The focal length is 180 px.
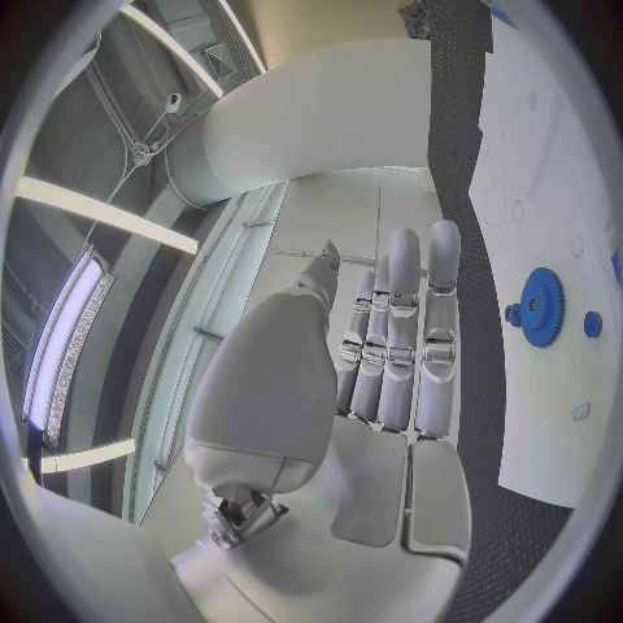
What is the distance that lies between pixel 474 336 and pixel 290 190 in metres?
1.949

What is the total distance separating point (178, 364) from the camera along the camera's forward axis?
1310 millimetres

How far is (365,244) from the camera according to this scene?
46.66 inches

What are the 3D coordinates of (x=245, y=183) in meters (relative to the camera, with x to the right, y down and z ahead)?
(-0.573, -0.864, 1.271)

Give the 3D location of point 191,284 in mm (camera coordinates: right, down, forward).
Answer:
(-1139, -208, 1406)

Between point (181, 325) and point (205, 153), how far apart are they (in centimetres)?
119.5

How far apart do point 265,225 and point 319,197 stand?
638 mm

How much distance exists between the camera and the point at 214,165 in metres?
1.151

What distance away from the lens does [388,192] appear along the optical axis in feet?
4.156

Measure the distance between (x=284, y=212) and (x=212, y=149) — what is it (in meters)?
0.817

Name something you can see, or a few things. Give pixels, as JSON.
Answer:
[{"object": "blue gear", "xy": [539, 308]}]

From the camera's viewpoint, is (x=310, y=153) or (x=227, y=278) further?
(x=227, y=278)

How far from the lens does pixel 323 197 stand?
150.2cm

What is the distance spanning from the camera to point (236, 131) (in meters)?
0.895

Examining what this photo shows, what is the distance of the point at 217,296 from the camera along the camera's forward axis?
1.611m

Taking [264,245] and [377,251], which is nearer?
[377,251]

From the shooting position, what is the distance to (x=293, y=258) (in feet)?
4.465

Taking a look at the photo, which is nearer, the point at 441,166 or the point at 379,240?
the point at 441,166
